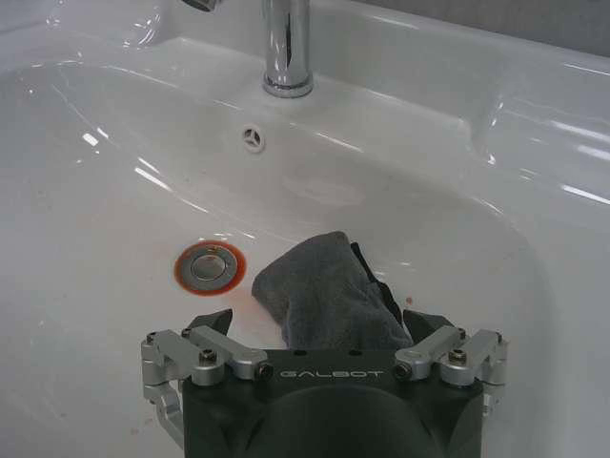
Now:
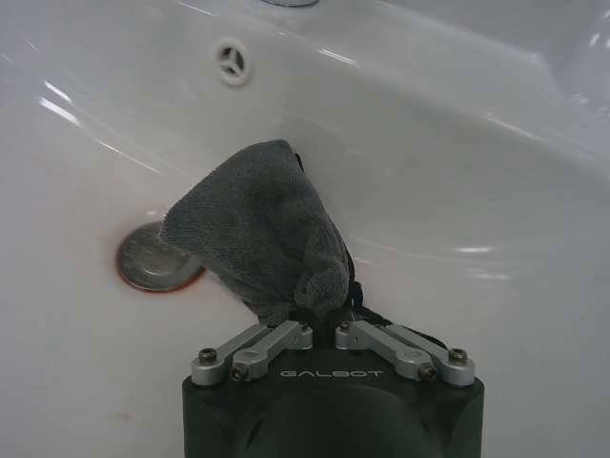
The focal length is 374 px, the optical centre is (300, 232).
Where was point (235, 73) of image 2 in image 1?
[255, 145]
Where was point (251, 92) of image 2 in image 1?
[265, 156]
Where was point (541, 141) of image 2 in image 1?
[448, 186]
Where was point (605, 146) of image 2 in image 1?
[491, 188]
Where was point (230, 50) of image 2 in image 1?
[250, 130]
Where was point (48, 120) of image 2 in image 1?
[131, 177]
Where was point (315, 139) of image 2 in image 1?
[309, 187]
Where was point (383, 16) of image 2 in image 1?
[354, 100]
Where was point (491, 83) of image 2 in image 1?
[423, 146]
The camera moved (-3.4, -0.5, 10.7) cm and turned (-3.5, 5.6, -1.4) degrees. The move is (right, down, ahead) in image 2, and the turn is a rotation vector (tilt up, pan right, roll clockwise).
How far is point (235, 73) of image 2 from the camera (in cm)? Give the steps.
Same point in image 1: (255, 145)
Lens distortion: small
Without the rotation = (255, 145) rotated by (3.5, -5.6, 1.4) degrees = (219, 117)
Shift in y = 117 - 73 = 44 px
Pixels from centre = 117 - 232 = -115 px
Depth = (focal length * move down - pixels from centre * move ahead) / shift = (374 * (-0.5) - (-115) * 10.7) / 44 = (-187 - (-1230.5)) / 44 = 1043.5 / 44 = 23.7 cm
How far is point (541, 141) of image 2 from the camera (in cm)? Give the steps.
Same point in image 1: (448, 186)
Lens distortion: small
Without the rotation = (448, 186) rotated by (3.5, -5.6, 1.4) degrees = (410, 168)
Shift in x = 410 - 541 = -131 px
Pixels from centre = 410 - 300 = 110 px
Depth = (focal length * move right - pixels from centre * move ahead) / shift = (374 * (-3.4) - 110 * 10.7) / (-131) = (-1271.6 - 1177) / (-131) = -2448.6 / (-131) = 18.7 cm
